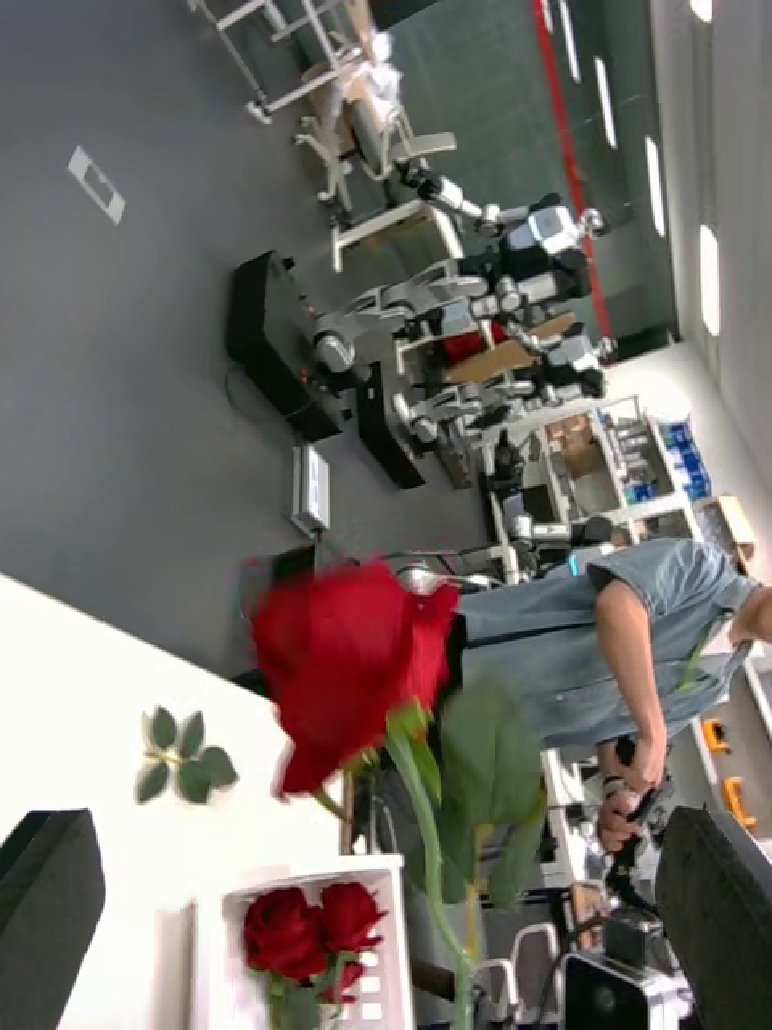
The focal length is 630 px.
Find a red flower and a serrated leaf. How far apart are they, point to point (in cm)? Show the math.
Red flower: pixel (285, 931), depth ≈ 62.4 cm
Serrated leaf: pixel (151, 781), depth ≈ 60.7 cm
Difference in the image plane ≈ 20.2 cm
Depth difference = 62.4 − 60.7 = 1.7 cm
Distance = √(difference in the image plane² + depth difference²) = √(20.2² + 1.7²) = 20.3 cm
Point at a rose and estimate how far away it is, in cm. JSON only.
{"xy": [346, 918], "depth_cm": 66.4}
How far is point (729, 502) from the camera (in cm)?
546.9
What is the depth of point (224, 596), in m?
2.109
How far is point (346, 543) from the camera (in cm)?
322.9
